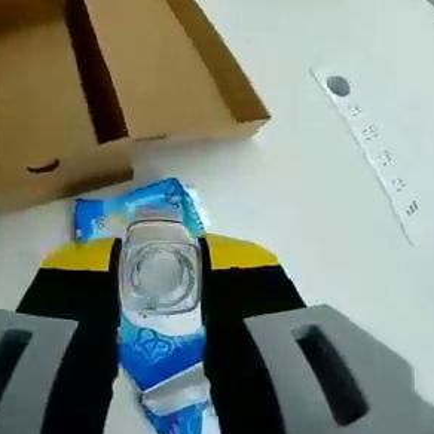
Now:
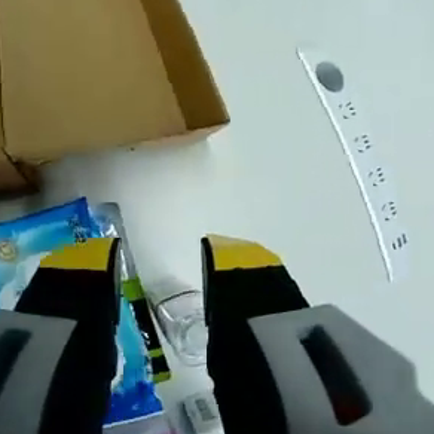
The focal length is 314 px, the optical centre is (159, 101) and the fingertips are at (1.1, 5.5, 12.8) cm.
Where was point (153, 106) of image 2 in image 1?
[211, 106]
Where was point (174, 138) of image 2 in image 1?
[227, 132]
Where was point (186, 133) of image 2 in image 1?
[237, 126]
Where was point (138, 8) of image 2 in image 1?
[186, 39]
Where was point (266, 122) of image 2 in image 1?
[292, 123]
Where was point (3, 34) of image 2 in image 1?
[109, 61]
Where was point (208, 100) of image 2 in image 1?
[251, 102]
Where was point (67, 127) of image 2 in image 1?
[159, 120]
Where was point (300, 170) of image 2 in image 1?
[323, 154]
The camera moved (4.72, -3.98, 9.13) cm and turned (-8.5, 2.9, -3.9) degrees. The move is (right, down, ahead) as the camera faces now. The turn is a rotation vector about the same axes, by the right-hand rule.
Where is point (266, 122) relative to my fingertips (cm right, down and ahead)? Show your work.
Same point in image 1: (292, 123)
Lens distortion: large, but it mostly cancels out here
Without the rotation = (292, 123) rotated by (8.5, -2.9, 3.9) degrees = (273, 85)
Parallax in y = 85 - 122 = -37 px
Pixels from centre = 85 - 101 = -16 px
Depth = (focal length × move down - pixels from centre × move ahead) / parallax = (314 × (-3.98) - (-16) × 9.13) / (-37) = (-1249.72 - (-146.08)) / (-37) = -1103.64 / (-37) = 29.8 cm
Right of the camera ≈ 10.6 cm
Down from the camera ≈ 2.1 cm
From the fingertips = (right, down, depth) - fingertips = (10.6, 2.1, 29.8) - (1.1, 5.5, 12.8) = (9.5, -3.4, 17.0) cm
Between the fingers? no
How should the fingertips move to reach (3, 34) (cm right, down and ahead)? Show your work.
Same point in image 1: (109, 61)
Lens distortion: too large to triangulate
Depth ≈ 19.4 cm
Right of the camera ≈ -10.8 cm
Down from the camera ≈ -4.6 cm
From the fingertips = (right, down, depth) - fingertips = (-10.8, -4.6, 19.4) - (1.1, 5.5, 12.8) = (-11.9, -10.1, 6.6) cm
Between the fingers? no
